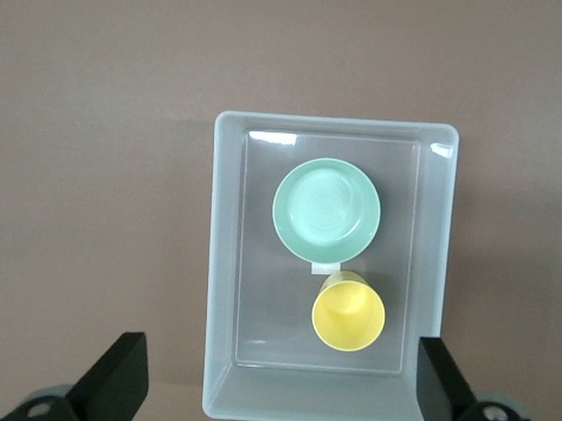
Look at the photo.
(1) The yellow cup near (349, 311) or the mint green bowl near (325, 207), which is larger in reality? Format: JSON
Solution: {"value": "mint green bowl"}
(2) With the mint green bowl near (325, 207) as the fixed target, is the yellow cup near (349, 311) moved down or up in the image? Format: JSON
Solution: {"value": "up"}
